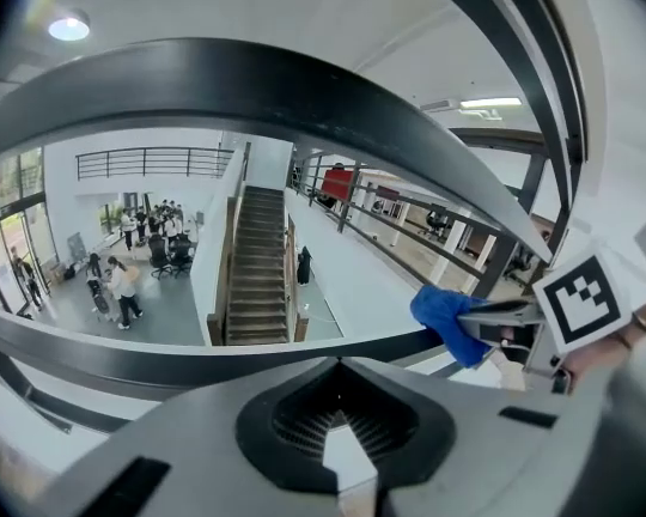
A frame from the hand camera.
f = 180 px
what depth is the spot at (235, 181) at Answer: approx. 4039 mm
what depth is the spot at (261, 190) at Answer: approx. 5336 mm
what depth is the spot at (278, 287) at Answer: approx. 4073 mm
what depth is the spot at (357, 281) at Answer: approx. 1320 mm
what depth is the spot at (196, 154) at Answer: approx. 4627 mm
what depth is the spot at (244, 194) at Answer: approx. 5043 mm
